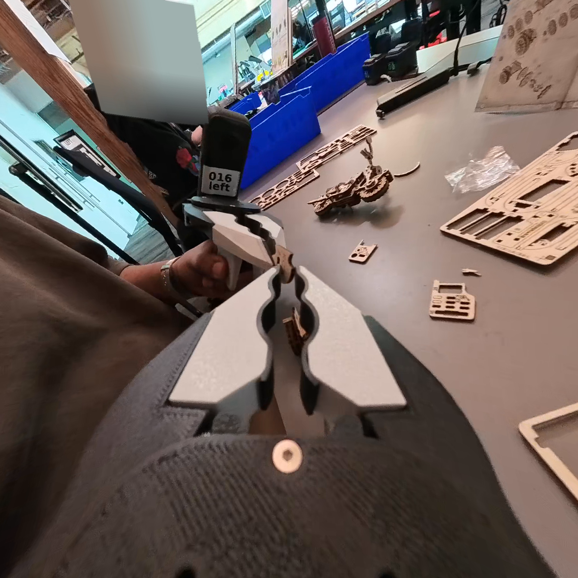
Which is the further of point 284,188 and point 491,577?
point 284,188

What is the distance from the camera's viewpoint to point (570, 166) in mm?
216

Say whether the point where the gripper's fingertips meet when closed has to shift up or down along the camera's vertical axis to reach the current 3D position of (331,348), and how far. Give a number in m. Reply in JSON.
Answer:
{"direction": "down", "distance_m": 0.034}

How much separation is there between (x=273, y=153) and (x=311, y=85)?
36.2cm

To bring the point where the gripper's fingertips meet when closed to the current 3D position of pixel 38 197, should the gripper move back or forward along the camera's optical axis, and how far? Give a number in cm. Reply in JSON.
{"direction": "forward", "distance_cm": 318.6}

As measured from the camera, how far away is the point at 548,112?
11.04 inches

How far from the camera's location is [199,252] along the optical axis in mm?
261

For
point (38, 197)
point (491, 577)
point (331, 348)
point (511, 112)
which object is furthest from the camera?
point (38, 197)

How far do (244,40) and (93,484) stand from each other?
22.537 feet

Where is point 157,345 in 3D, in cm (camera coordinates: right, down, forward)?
(-14.7, 6.3, 27.1)

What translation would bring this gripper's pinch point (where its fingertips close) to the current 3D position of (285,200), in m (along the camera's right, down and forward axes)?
(-0.006, -0.164, 0.333)

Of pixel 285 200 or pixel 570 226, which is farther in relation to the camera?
pixel 285 200

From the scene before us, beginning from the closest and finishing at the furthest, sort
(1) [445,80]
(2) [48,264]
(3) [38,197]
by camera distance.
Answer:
(2) [48,264], (1) [445,80], (3) [38,197]

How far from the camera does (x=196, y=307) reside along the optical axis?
34.7 cm

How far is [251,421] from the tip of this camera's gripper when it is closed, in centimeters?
14.3

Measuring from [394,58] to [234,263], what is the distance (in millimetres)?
778

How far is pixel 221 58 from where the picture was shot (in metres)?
4.697

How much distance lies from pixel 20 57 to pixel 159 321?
201.9 cm

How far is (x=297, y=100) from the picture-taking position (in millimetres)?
589

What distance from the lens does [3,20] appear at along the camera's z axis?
118.5 centimetres

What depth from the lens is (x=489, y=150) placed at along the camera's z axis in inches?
11.09

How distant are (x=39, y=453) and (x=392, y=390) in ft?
0.714

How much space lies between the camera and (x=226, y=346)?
0.080m

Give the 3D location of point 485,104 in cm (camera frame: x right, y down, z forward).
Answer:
(26.1, -24.6, 32.3)

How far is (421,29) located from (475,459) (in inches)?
35.18

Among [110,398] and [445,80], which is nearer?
[110,398]

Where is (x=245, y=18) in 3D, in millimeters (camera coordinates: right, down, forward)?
(-823, -5077, 4557)
